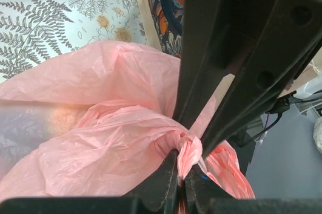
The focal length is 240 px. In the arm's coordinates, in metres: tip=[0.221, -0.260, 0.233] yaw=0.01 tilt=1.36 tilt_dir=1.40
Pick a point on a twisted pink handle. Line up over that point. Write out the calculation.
Twisted pink handle: at (187, 148)
Where the gripper would land: (76, 194)
Error right in the picture ≈ -0.010 m (measured parallel to the ground, though from here the point appears right of the landing spot)
Error up in the picture ≈ -0.002 m
Picture right, in the arm's axes = (cos(yaw), sin(yaw)) = (cos(0.01), sin(0.01)) = (1.000, 0.010)
Picture up, in the arm's axes = (-sin(yaw), cos(yaw)) = (-0.010, 1.000)
Move = error right · picture right + error up · picture up = -0.010 · (1.000, 0.010) + (-0.002) · (-0.010, 1.000) = (-0.010, -0.002) m
Goal = tip + move = (0.221, -0.260) + (-0.010, -0.002) = (0.211, -0.262) m
Distance to move = √((-0.010)² + (-0.002)²) = 0.010 m
Lined up already (within 0.02 m)? 0.010 < 0.02, so yes
